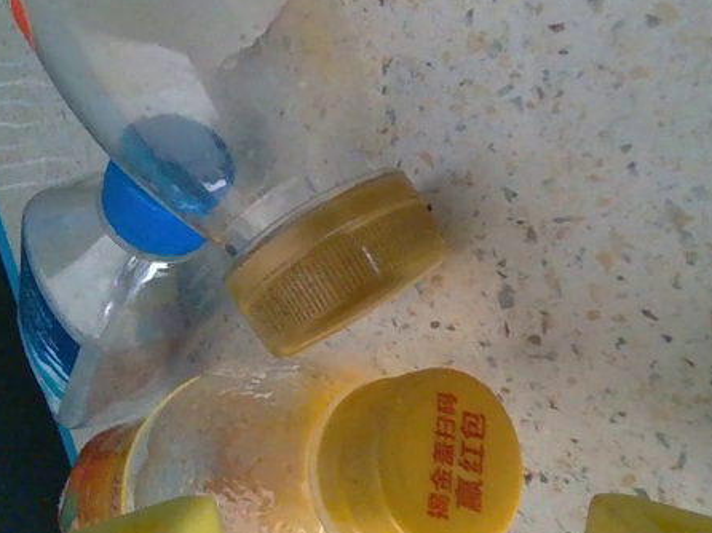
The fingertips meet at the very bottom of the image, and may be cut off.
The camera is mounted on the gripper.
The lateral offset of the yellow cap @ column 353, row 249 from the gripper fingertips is 0.8 cm to the left.
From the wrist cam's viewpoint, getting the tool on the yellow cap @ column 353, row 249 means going up.
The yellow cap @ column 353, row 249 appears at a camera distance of 10.3 cm.
